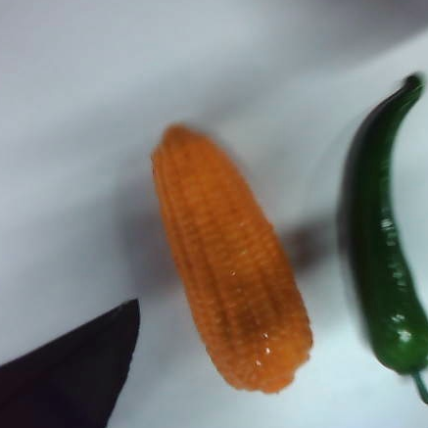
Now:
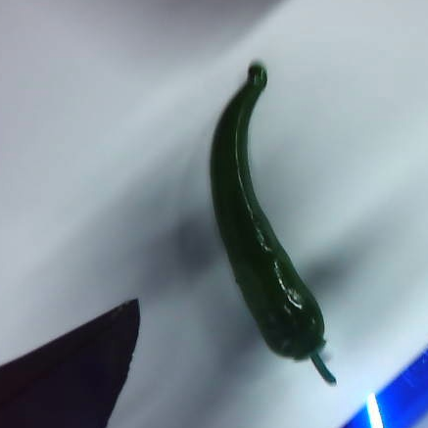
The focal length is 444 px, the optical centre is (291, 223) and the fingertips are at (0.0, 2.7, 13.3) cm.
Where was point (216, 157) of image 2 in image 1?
[363, 156]
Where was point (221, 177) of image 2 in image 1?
[366, 178]
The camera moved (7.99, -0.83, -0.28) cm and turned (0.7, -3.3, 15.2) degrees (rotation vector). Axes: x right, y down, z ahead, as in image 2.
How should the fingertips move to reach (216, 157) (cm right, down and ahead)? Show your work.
In image 1: (363, 156)
Lens distortion: small
With the camera's turn undone = (363, 156) rotated by (-0.7, 3.3, -15.2) degrees = (369, 141)
Shift in x = 369 - 216 = 153 px
Pixels from centre = 369 - 291 = 78 px
Depth = (focal length × move right - pixels from centre × move ahead) / shift = (444 × 7.99 - 78 × (-0.28)) / 153 = (3547.56 - (-21.84)) / 153 = 3569.4 / 153 = 23.3 cm
Right of the camera = (x - centre x) × depth / focal length = (216 - 291) × 23.3 / 444 = -3.9 cm
Down from the camera = (y - centre y) × depth / focal length = (157 - 223) × 23.3 / 444 = -3.5 cm
Offset = (right, down, depth) - fingertips = (-3.9, -3.5, 23.3) - (0.0, 2.7, 13.3) = (-3.9, -6.2, 10.0) cm
Would the fingertips close on that exact spot? no
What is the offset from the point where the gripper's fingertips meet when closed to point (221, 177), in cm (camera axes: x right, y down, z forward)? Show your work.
In image 1: (366, 178)
Lens distortion: small
With the camera's turn undone = (366, 178) rotated by (-0.7, 3.3, -15.2) degrees = (378, 161)
Shift in x = 378 - 221 = 157 px
Pixels from centre = 378 - 291 = 87 px
Depth = (focal length × move right - pixels from centre × move ahead) / shift = (444 × 7.99 - 87 × (-0.28)) / 157 = (3547.56 - (-24.36)) / 157 = 3571.92 / 157 = 22.8 cm
Right of the camera = (x - centre x) × depth / focal length = (221 - 291) × 22.8 / 444 = -3.6 cm
Down from the camera = (y - centre y) × depth / focal length = (177 - 223) × 22.8 / 444 = -2.4 cm
Offset = (right, down, depth) - fingertips = (-3.6, -2.4, 22.8) - (0.0, 2.7, 13.3) = (-3.6, -5.1, 9.5) cm
Would the fingertips close on that exact spot? no
